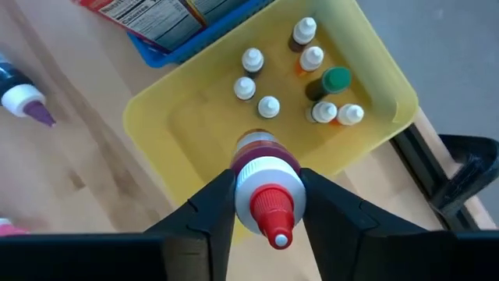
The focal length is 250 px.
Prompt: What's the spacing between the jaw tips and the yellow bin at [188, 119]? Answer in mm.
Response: 156

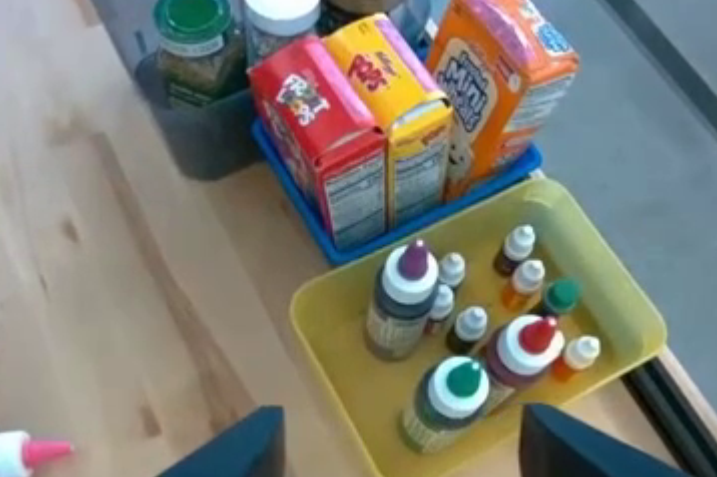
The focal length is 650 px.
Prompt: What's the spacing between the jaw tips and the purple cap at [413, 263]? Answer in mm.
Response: 219

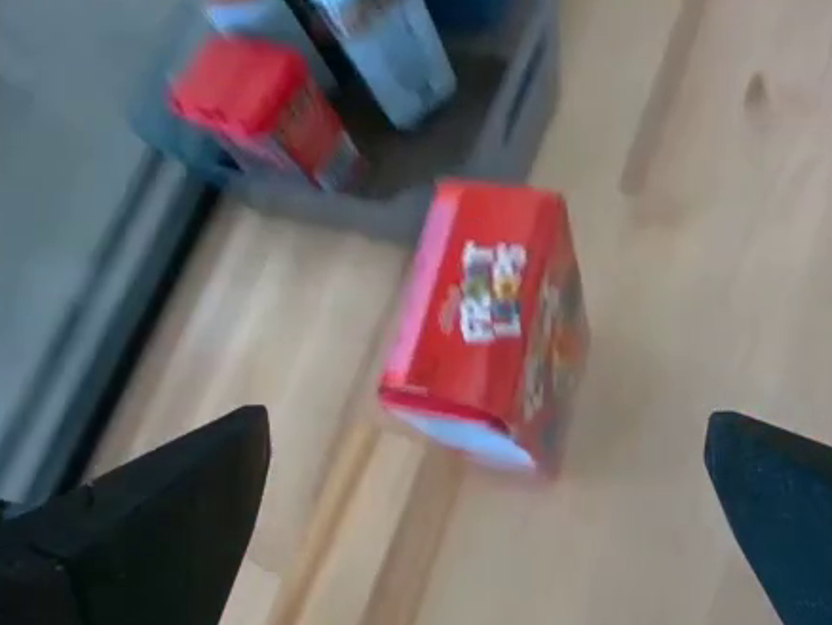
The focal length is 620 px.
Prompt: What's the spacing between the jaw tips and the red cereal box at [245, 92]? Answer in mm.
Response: 229

